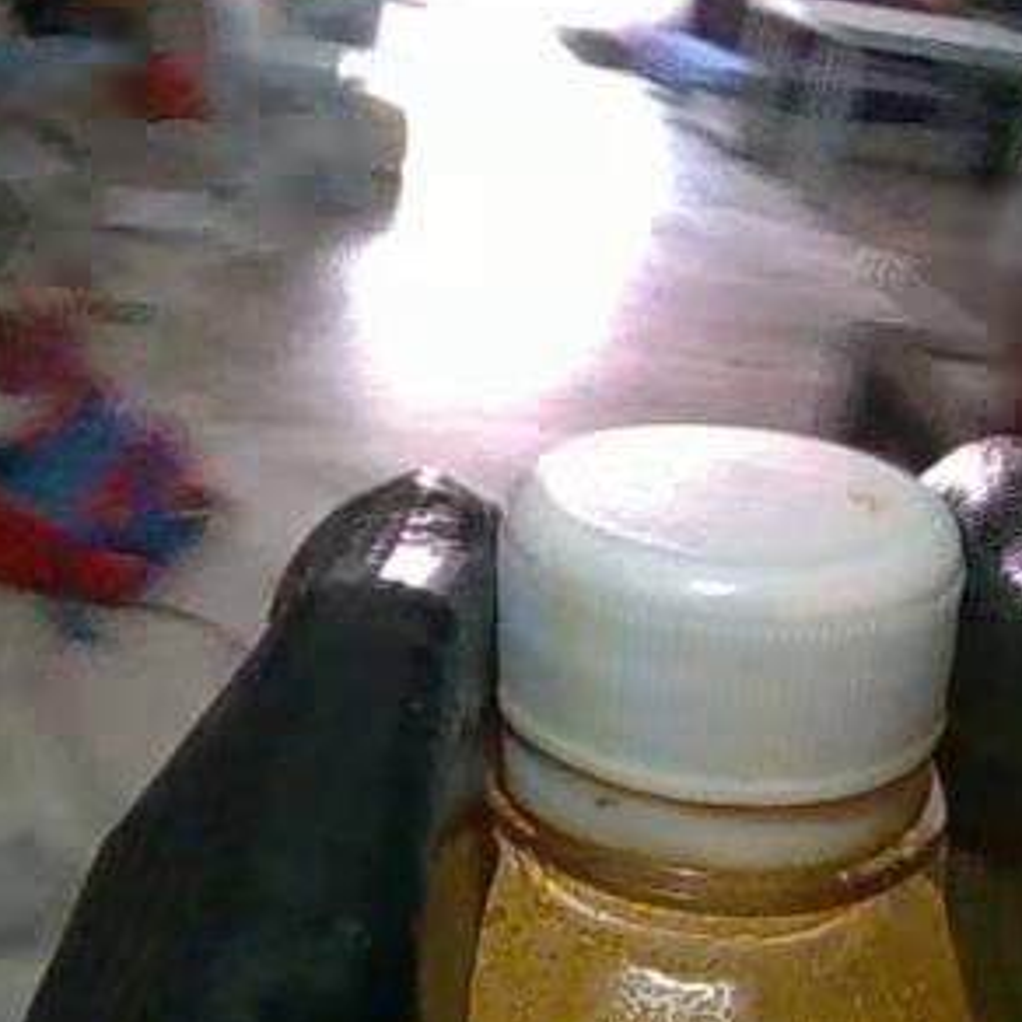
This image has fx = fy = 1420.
How much jaw opening does the white cap require (centimetres)? Just the number.
2.6
Where along the depth axis is the white cap, counting from the camera (centimetres)? Just the number.
7.6
